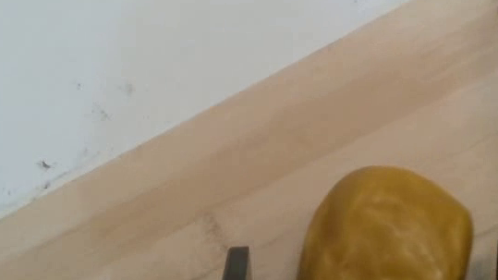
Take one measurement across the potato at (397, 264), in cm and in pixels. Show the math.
Physical span ≈ 5.7 cm
Edge pixels: (302, 248), (465, 276)
Apparent span = √((465 − 302)² + (276 − 248)²) = 165 px
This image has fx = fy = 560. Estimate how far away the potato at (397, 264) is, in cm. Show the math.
Distance from the camera = focal length × physical span ÷ apparent span = 560 × 5.7 ÷ 165 = 19.3 cm
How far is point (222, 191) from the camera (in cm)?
25.3
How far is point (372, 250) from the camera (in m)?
0.19
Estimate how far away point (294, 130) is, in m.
0.25
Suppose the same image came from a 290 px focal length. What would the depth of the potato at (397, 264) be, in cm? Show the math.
Distance from the camera = focal length × physical span ÷ apparent span = 290 × 5.7 ÷ 165 = 10.0 cm
